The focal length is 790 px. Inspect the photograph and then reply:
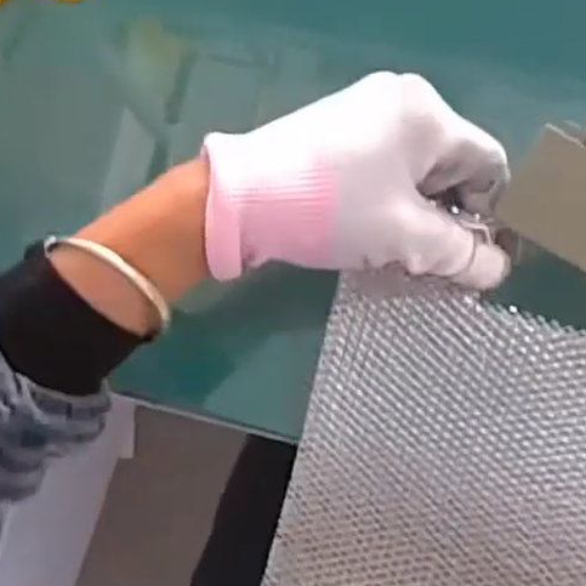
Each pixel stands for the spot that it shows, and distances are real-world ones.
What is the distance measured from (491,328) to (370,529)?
120 millimetres

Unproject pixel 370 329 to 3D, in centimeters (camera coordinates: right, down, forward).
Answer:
(3.6, 1.7, 35.8)

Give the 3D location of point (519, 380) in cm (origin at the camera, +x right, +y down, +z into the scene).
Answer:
(10.0, 3.9, 34.3)

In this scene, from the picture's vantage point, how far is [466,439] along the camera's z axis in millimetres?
362

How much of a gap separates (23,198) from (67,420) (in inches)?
17.67

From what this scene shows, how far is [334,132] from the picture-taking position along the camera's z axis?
0.285 m

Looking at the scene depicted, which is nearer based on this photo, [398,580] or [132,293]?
[132,293]

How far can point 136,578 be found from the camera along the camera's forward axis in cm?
124.3

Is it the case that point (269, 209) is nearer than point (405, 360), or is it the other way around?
point (269, 209)

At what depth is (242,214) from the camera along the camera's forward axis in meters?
0.278

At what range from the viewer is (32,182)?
0.704m

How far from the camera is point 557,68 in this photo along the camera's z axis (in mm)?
870

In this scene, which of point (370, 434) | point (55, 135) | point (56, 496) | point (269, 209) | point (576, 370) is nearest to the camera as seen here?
point (269, 209)

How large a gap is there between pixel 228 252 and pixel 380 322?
9.7cm

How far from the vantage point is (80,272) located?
0.936ft

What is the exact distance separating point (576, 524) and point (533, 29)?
0.660 meters

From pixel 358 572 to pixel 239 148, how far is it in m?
0.219

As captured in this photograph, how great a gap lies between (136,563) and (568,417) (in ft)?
3.455

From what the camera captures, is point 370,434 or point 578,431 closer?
point 578,431

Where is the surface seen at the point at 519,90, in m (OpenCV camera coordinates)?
(0.264, -0.234, 0.925)

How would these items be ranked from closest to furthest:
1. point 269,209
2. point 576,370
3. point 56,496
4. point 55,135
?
point 269,209 < point 576,370 < point 55,135 < point 56,496

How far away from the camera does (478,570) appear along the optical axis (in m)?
0.371

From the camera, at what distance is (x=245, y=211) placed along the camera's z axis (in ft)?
0.912
